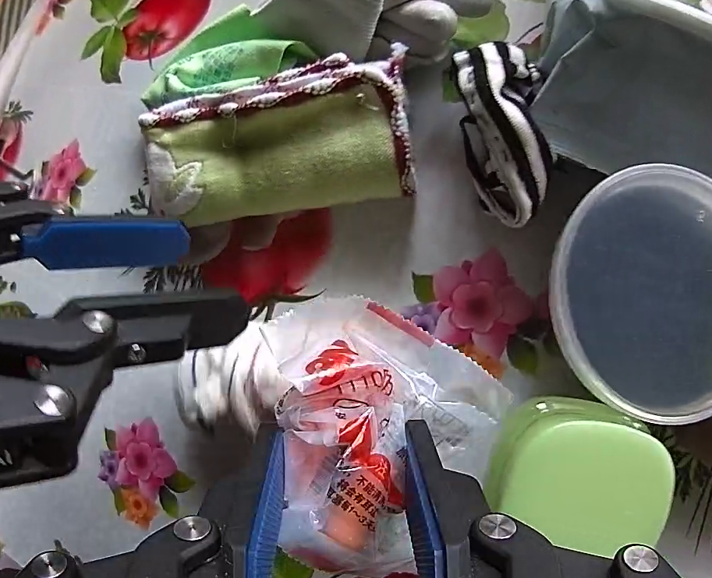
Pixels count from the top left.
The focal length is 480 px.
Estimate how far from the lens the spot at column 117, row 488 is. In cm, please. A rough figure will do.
Approximately 21 centimeters.
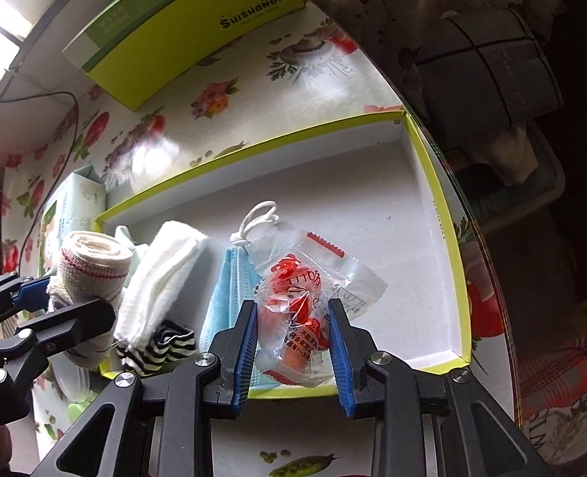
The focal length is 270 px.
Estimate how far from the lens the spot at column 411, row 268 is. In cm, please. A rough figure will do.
Approximately 15 centimeters.
